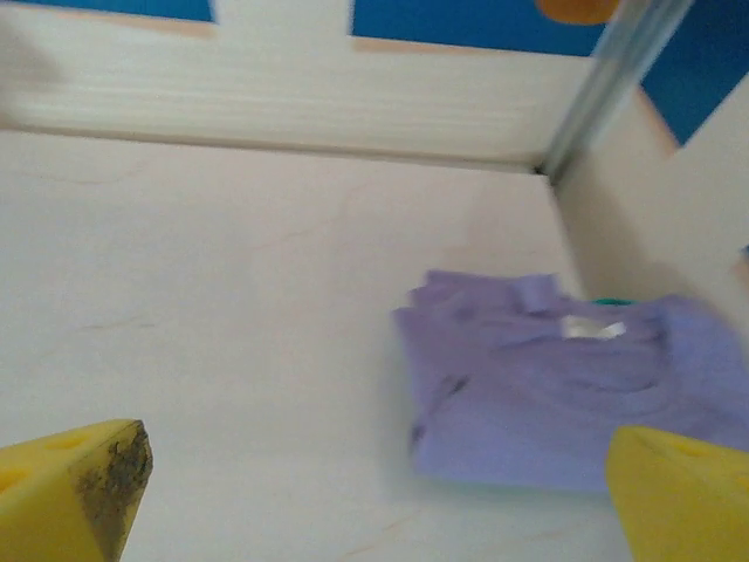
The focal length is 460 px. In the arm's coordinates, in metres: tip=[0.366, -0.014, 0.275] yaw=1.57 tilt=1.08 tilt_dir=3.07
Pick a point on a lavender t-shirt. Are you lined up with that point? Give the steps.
Lavender t-shirt: pixel (549, 391)
Spot straight below the gripper: (323, 550)
Gap right in the image: about 0.139 m
Gap up in the image: about 0.086 m
Image right, in the arm's axes = (cos(yaw), sin(yaw)) = (cos(1.57), sin(1.57)) = (0.001, 1.000)
Image up, in the arm's axes = (-sin(yaw), cos(yaw)) = (-1.000, 0.001)
Move = gap right * image right + gap up * image up = 0.139 * (0.001, 1.000) + 0.086 * (-1.000, 0.001) = (-0.086, 0.139) m
Goal = tip + move = (0.366, -0.014) + (-0.086, 0.139) = (0.280, 0.125) m
Distance to move = sqrt((-0.086)^2 + 0.139^2) = 0.163 m
Lined up (within 0.02 m)? 0.163 >= 0.02, so no
